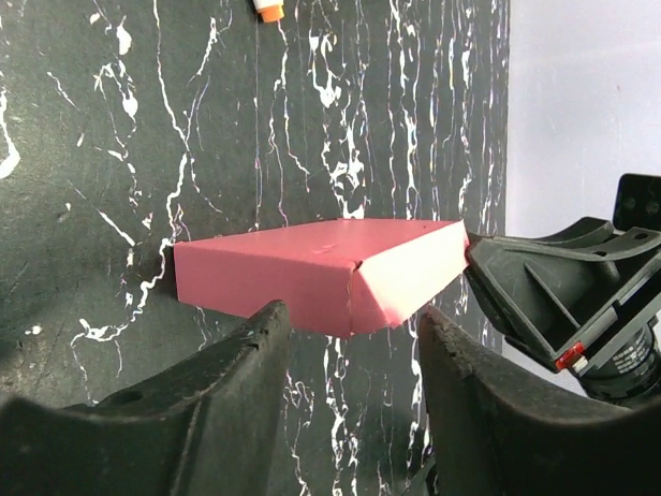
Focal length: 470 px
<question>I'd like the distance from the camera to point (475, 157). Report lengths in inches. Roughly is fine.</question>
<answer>22</answer>
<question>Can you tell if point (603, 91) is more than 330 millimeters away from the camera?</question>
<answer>yes</answer>
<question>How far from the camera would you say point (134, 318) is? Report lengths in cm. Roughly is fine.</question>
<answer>17</answer>
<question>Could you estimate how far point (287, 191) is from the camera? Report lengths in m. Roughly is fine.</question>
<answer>0.25</answer>
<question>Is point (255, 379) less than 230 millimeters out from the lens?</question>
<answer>yes</answer>
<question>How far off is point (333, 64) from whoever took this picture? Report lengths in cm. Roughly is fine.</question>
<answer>28</answer>
